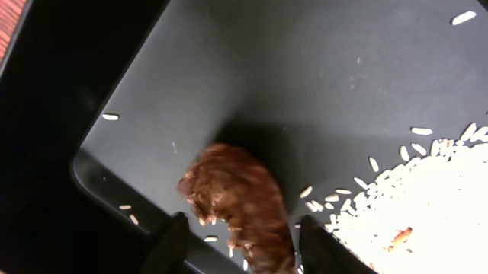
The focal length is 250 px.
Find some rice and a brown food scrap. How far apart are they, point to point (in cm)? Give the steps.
Rice: pixel (435, 189), depth ≈ 10.0 cm
Brown food scrap: pixel (232, 199), depth ≈ 8.9 cm
Difference across the image ≈ 8.2 cm
Depth difference = 10.0 - 8.9 = 1.1 cm
Straight-line distance = sqrt(difference across the image^2 + depth difference^2) = sqrt(8.2^2 + 1.1^2) = 8.3 cm
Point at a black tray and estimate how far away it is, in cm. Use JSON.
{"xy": [320, 84], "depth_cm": 9.3}
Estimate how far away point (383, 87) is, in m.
0.091
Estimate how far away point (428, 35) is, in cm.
8.3
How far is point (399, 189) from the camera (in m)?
0.102
